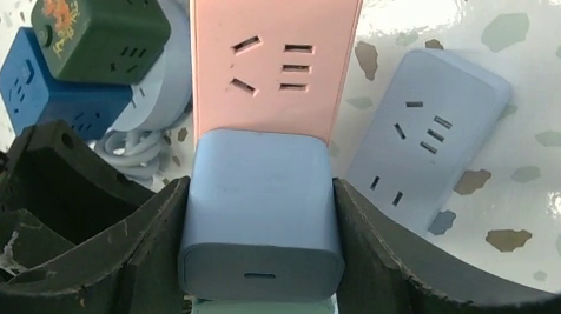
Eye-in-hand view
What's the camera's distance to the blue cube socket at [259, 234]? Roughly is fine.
about 12 cm

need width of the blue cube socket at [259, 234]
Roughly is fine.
about 4 cm

